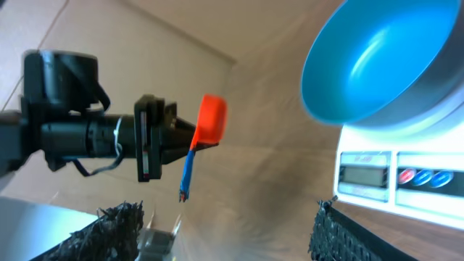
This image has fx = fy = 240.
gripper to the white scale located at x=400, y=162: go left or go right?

right

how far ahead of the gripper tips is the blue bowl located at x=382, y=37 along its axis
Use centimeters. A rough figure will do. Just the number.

23

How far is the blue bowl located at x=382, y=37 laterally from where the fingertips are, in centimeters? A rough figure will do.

right: 18

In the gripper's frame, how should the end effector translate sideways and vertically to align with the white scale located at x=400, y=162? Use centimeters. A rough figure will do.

right: 17, down: 6

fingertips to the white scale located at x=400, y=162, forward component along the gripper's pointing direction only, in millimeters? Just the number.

134

